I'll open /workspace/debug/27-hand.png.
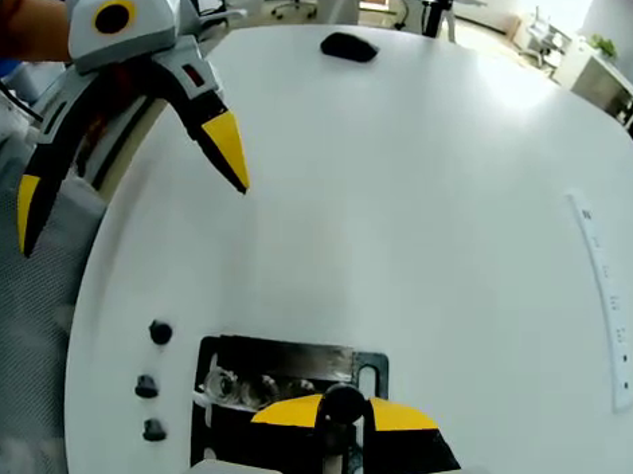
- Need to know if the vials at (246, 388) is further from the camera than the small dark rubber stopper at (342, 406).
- Yes.
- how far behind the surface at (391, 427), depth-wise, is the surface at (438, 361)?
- It's 11.1 centimeters deeper.
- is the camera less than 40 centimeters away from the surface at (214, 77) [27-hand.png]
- Yes.
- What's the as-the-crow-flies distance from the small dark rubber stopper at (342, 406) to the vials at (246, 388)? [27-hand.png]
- Straight line: 5.6 centimeters.
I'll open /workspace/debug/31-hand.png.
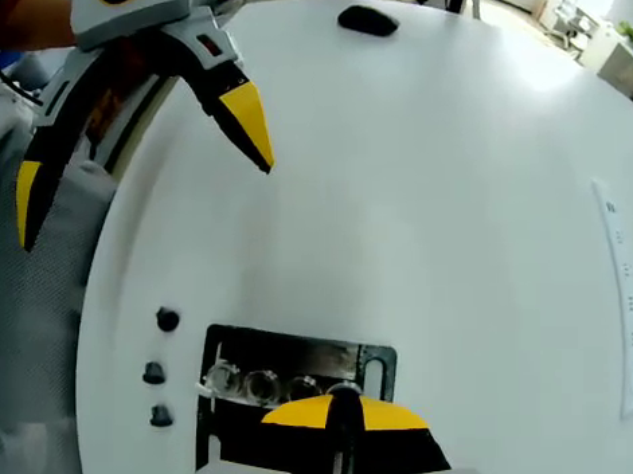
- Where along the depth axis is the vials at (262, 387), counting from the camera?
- Roughly 13.5 centimeters from the viewpoint.
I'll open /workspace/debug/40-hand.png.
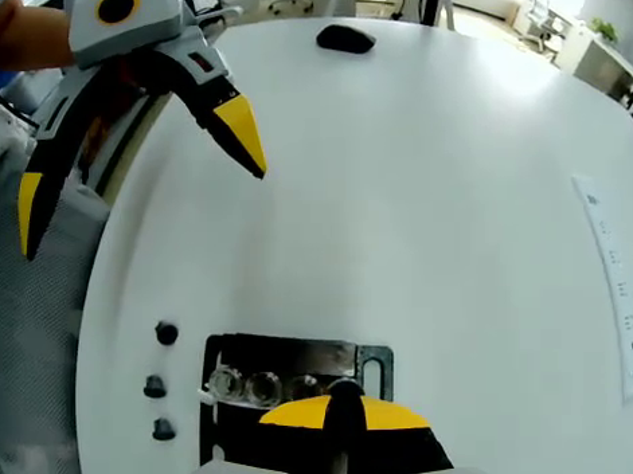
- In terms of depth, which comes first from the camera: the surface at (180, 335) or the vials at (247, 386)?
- Should be the vials at (247, 386).
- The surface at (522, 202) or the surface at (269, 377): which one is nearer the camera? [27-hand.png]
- The surface at (269, 377).
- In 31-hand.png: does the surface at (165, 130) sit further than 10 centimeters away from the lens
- Yes.
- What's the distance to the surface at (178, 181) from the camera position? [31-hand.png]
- It's about 25.6 centimeters away.
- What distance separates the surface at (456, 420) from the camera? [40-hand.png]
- It's roughly 15.8 centimeters from the lens.
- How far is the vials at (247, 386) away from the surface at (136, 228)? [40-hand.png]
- They're about 20.8 centimeters apart.
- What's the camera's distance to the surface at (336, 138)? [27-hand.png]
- Estimated at 29.9 centimeters.
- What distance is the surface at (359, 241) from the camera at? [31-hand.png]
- Somewhere near 21.8 centimeters.
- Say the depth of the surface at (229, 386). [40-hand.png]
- 13.9 centimeters or so.
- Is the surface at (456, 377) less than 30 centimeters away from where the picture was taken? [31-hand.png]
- Yes.
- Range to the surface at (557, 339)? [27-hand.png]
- Somewhere near 18.5 centimeters.
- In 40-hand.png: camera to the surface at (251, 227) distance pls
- I'd estimate 24.2 centimeters.
